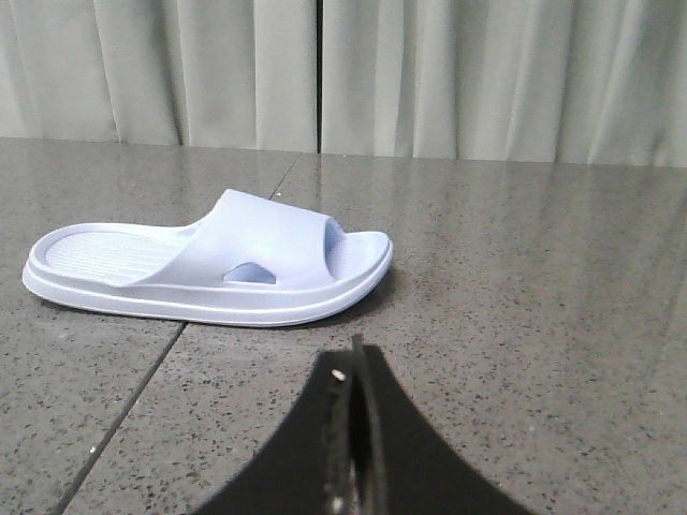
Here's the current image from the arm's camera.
Operator: Give your best guess for how wide the slipper is. Measure in metres.
Robot: around 0.071 metres
Operator: the depth at the slipper, in metres?
Robot: around 0.311 metres
